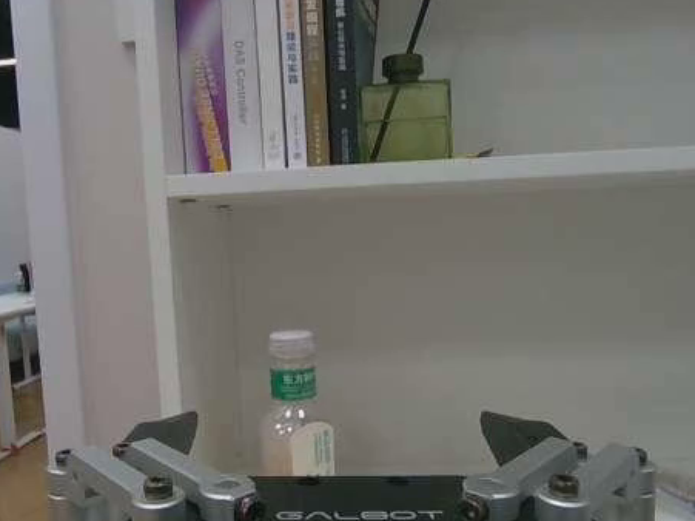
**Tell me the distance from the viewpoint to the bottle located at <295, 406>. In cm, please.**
It's about 52.2 cm away.

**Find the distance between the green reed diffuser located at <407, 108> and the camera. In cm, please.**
Looks like 60.2 cm.

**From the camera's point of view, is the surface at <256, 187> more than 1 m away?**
no

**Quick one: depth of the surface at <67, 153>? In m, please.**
Maybe 0.748 m.

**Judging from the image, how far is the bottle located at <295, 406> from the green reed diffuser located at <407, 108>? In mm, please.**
304 mm or so.

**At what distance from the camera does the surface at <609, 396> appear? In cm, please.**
Looks like 73.9 cm.

